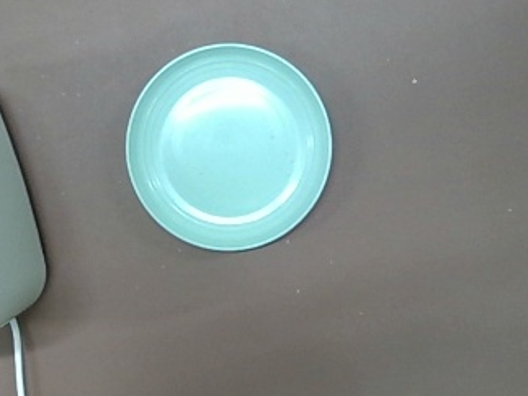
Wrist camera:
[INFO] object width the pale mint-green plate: 0.197 m
